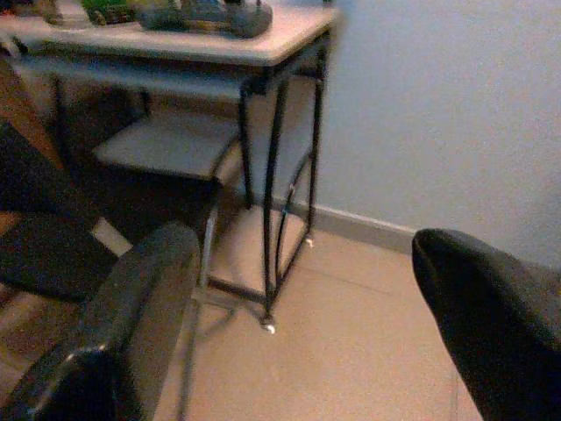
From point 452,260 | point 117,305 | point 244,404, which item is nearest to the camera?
point 117,305

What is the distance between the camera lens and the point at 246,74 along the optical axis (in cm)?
52.7

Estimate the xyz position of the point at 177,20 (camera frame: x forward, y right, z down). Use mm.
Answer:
(543, -160, -286)

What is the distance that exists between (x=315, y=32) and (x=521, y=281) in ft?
2.155

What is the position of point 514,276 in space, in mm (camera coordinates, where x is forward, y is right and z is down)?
(69, 45, 13)

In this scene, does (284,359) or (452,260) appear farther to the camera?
(284,359)

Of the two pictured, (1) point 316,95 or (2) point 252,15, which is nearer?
(2) point 252,15

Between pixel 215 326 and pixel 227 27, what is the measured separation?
0.712 metres

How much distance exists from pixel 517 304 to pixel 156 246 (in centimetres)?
7.4

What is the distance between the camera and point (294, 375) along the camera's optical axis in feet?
2.733

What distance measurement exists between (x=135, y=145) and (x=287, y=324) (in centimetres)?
60.8

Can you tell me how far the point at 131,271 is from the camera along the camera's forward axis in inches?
2.79

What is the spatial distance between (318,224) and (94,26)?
2.648 feet

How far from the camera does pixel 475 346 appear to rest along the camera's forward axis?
7.5 centimetres

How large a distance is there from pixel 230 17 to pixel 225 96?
0.112m

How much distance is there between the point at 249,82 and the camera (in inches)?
20.36

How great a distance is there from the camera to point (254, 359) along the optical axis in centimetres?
86.3

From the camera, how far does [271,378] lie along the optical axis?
831mm

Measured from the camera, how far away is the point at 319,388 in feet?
2.657

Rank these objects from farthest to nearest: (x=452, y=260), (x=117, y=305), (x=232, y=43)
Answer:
(x=232, y=43) > (x=452, y=260) > (x=117, y=305)

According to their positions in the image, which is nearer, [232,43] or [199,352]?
[232,43]

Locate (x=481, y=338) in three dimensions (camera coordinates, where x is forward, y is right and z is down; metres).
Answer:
(0.072, 0.041, 0.027)

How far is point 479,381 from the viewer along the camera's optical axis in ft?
0.242
